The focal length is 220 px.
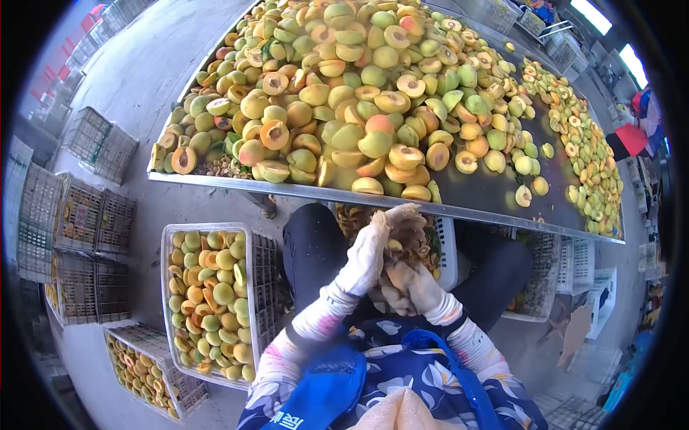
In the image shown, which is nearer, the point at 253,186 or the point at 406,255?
the point at 253,186

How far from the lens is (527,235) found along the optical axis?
782 millimetres

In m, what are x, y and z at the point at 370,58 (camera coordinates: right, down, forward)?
(0.074, -0.370, 0.427)

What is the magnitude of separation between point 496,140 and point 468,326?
0.476 metres

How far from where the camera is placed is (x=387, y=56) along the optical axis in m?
0.402

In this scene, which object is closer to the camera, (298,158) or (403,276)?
(403,276)

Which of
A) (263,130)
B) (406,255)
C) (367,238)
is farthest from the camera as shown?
(406,255)

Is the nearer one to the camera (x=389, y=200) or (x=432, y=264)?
(x=389, y=200)

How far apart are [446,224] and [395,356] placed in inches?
16.41

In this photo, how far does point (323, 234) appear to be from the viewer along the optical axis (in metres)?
0.431

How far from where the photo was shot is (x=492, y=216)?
1.324ft

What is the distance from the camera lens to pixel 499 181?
1.581 feet

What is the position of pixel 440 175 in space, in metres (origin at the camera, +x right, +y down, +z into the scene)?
(0.248, -0.093, 0.492)

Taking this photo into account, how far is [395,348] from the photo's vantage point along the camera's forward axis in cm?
31.7

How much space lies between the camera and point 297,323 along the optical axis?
318 mm

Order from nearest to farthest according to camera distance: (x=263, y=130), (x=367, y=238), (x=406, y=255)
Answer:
1. (x=367, y=238)
2. (x=263, y=130)
3. (x=406, y=255)

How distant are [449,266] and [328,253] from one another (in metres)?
0.378

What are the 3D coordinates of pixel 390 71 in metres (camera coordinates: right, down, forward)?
(0.126, -0.346, 0.447)

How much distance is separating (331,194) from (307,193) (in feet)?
0.153

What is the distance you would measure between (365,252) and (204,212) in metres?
0.884

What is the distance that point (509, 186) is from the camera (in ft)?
1.565

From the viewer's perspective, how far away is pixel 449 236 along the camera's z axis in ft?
1.892

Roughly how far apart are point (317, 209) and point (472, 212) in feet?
1.086
